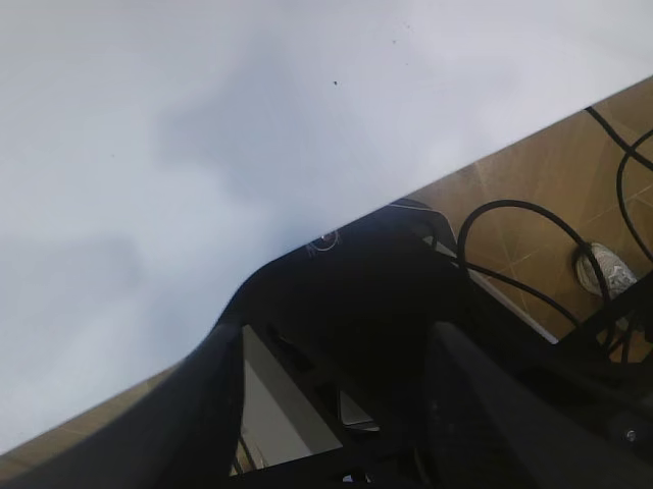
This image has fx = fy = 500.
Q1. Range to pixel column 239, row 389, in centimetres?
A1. 11.2cm

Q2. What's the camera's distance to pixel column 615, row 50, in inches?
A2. 12.6in

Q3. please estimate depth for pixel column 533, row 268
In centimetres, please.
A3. 118.7cm

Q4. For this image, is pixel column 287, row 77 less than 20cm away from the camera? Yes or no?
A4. no

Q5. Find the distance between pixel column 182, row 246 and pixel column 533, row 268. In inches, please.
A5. 43.2in

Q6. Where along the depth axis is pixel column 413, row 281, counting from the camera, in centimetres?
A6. 68.6cm

